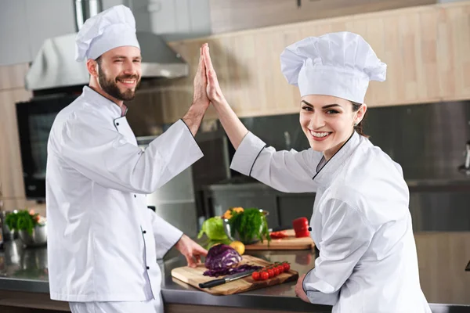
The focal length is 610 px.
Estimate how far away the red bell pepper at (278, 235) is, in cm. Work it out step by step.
Endpoints: (269, 236), (287, 235)
Real size ≈ 7.2 cm
Size in pixels = √((287 - 269)² + (236 - 235)²) = 18 px
Distance = focal length × real size / size in pixels = 610 × 7.2 / 18 = 244.0 cm
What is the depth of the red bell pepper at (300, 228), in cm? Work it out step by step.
Endpoints: (301, 217), (301, 237)
Real size ≈ 8.4 cm
Size in pixels = 237 - 217 = 20 px
Distance = focal length × real size / size in pixels = 610 × 8.4 / 20 = 256.2 cm
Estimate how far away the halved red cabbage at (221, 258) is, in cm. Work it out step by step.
Endpoints: (205, 257), (241, 257)
Real size ≈ 12.6 cm
Size in pixels = 241 - 205 = 36 px
Distance = focal length × real size / size in pixels = 610 × 12.6 / 36 = 213.5 cm
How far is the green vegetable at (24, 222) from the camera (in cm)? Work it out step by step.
Endpoints: (5, 217), (38, 223)
Real size ≈ 15.5 cm
Size in pixels = √((38 - 5)² + (223 - 217)²) = 34 px
Distance = focal length × real size / size in pixels = 610 × 15.5 / 34 = 278.1 cm
